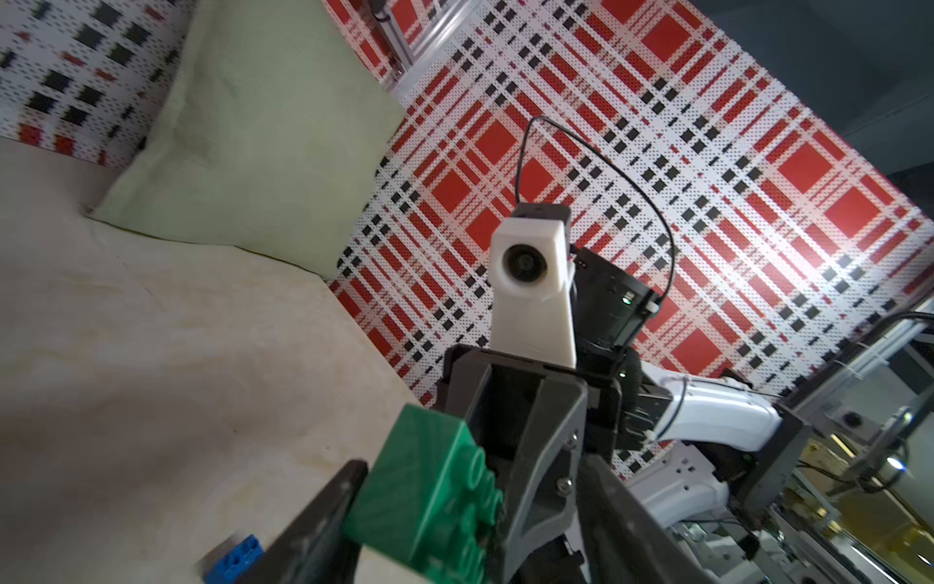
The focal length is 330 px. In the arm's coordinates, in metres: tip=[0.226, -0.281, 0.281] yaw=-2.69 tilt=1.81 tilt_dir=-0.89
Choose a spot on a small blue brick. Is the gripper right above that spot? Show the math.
Small blue brick: at (238, 560)
Spot straight below the gripper: (472, 474)
Gap right in the picture: about -0.017 m
Gap up in the picture: about 0.133 m (as if seen from straight overhead; perspective puts the point's pixel below the landing spot)
Picture right, in the arm's axes = (cos(yaw), sin(yaw)) = (cos(-2.69), sin(-2.69)) = (-0.900, -0.436)
Picture up, in the arm's axes = (-sin(yaw), cos(yaw)) = (0.436, -0.900)
Move = gap right * picture right + gap up * picture up = -0.017 * (-0.900, -0.436) + 0.133 * (0.436, -0.900) = (0.073, -0.112) m
Goal = tip + move = (0.226, -0.281) + (0.073, -0.112) = (0.299, -0.393) m
Distance to move = sqrt(0.073^2 + (-0.112)^2) = 0.134 m
Lined up (within 0.02 m)? 0.134 >= 0.02, so no
